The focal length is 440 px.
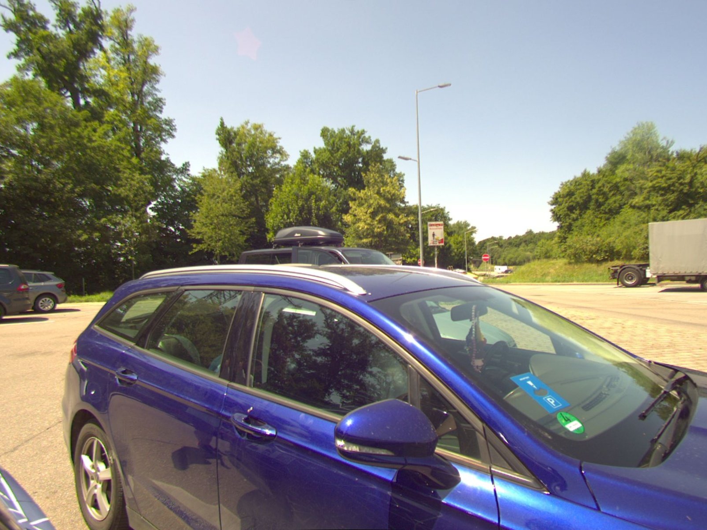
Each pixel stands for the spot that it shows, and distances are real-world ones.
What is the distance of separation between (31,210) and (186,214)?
1447 centimetres

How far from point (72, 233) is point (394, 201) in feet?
59.2

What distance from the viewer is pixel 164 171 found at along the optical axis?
37198 mm

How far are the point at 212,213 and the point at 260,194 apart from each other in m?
16.8

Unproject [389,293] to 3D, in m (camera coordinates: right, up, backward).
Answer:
(0.21, -0.16, -2.51)

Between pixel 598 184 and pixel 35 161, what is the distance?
47.5 m

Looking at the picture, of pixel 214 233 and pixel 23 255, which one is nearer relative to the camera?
pixel 23 255

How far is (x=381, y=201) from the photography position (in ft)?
78.6

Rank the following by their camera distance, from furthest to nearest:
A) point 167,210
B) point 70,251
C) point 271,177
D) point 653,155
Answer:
1. point 271,177
2. point 653,155
3. point 167,210
4. point 70,251

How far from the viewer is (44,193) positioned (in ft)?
95.4

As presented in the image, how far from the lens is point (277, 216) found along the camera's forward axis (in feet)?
115

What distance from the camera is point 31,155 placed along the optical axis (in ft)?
89.4

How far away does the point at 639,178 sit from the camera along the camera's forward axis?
147 feet

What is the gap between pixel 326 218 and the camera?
117ft

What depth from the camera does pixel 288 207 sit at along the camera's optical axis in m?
35.1

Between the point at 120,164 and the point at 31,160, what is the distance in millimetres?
6851

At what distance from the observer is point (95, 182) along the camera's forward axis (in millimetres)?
26711

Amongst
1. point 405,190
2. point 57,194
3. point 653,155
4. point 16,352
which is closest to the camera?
point 16,352

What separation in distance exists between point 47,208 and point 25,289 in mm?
15511

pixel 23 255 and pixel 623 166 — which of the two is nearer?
pixel 23 255

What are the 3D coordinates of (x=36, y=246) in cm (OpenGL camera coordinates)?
(-1917, 112, -2665)

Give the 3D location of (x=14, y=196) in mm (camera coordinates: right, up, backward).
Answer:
(-17914, 3504, -23293)
